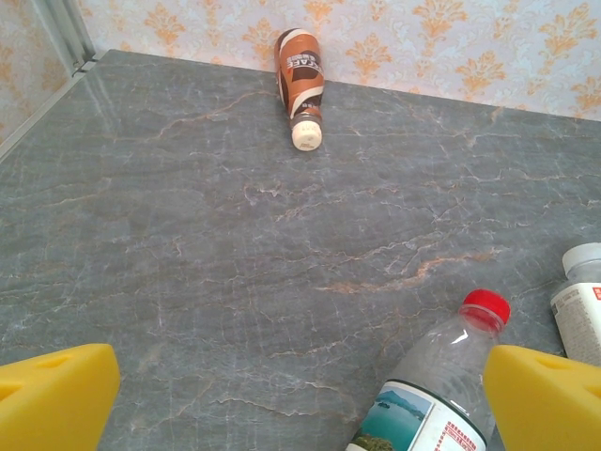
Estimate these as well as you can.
Is the tool tip left of the labelled bottle located at (x=582, y=310)?
Yes

Sideways adjustment for the red-capped bottle located at (x=441, y=371) in cm?
Right 8.8 centimeters

To line the tool tip up with the red-capped bottle located at (x=441, y=371), do you move up or down in the image?
Down

up or down in the picture so the gripper points at the brown bottle located at (x=300, y=70)
Up

In the direction the gripper is pointing, how far off is the red-capped bottle located at (x=441, y=371) in cm?
Approximately 9.9 centimeters

